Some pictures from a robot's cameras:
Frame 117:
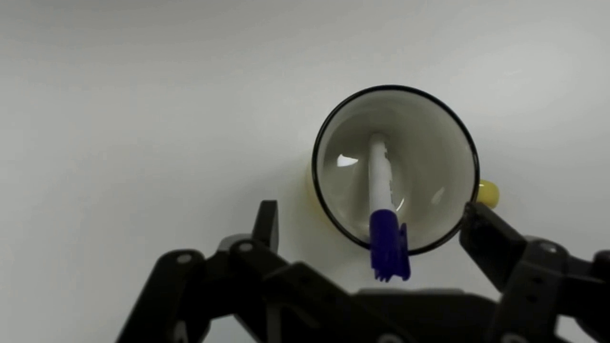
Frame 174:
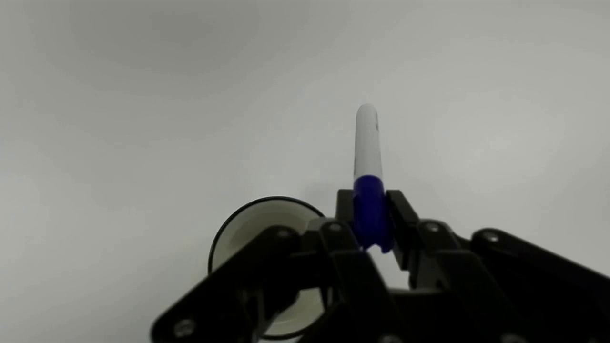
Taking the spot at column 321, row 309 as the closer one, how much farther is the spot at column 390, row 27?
~17.3 centimetres
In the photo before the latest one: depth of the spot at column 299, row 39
~29.0 centimetres
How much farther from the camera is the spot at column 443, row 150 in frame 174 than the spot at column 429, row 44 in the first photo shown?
8.2 centimetres
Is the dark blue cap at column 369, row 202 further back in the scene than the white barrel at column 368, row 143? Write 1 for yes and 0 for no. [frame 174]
0
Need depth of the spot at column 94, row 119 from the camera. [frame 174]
~33.6 centimetres
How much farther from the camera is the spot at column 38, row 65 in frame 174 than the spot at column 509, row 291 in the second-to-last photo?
25.2 centimetres
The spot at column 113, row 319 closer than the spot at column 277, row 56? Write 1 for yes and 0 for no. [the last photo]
1
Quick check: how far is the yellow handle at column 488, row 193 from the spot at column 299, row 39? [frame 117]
~18.6 centimetres
